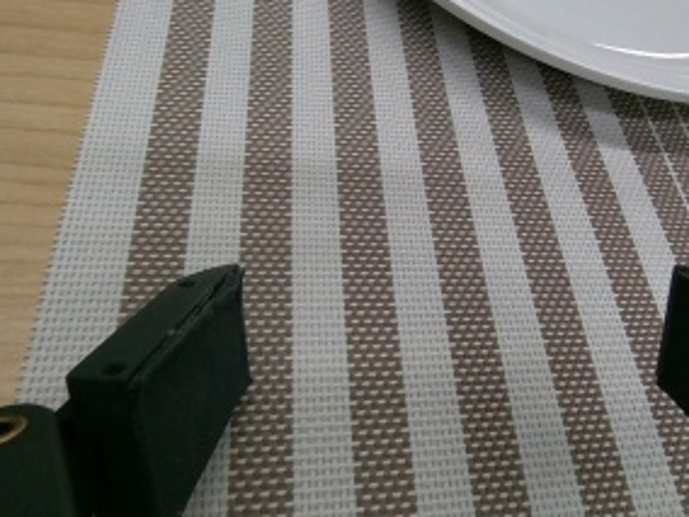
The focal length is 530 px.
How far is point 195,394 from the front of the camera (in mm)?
74

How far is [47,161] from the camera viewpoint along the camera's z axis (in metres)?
0.128

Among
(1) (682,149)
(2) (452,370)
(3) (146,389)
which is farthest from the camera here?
(1) (682,149)

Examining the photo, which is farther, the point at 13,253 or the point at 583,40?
the point at 583,40

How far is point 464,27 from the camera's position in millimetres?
172

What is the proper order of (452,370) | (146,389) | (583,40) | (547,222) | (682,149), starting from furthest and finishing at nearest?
(583,40) → (682,149) → (547,222) → (452,370) → (146,389)

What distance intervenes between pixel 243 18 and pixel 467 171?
0.266 ft

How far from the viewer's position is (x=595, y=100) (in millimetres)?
162

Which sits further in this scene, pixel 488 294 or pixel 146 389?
pixel 488 294

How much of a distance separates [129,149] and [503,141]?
3.84 inches

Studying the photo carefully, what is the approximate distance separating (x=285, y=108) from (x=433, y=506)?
0.341 feet

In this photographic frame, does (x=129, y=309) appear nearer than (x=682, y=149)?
Yes

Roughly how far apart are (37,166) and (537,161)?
0.125 meters

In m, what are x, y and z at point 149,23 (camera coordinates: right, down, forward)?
(-0.054, -0.066, 0.155)

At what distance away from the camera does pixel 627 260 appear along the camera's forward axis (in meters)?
0.131

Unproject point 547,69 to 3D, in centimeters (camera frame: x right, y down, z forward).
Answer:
(6.7, -6.2, 16.7)

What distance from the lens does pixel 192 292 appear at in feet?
0.272

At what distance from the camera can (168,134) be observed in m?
0.135

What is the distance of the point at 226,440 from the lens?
0.328 feet

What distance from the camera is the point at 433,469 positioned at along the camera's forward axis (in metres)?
0.100

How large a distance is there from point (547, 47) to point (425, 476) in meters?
0.118

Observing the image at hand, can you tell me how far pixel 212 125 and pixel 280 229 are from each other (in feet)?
0.117

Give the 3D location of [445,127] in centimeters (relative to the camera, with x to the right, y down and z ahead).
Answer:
(2.9, -3.7, 14.7)
